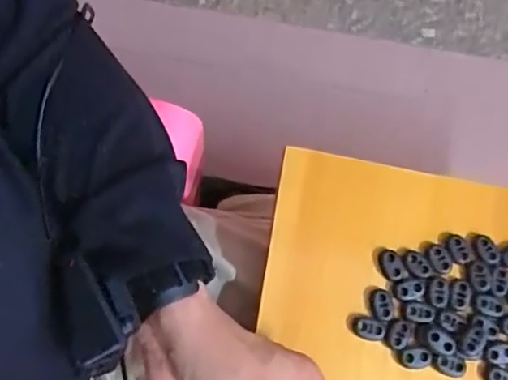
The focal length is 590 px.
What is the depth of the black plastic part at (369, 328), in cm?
39.7
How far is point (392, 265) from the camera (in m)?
0.41
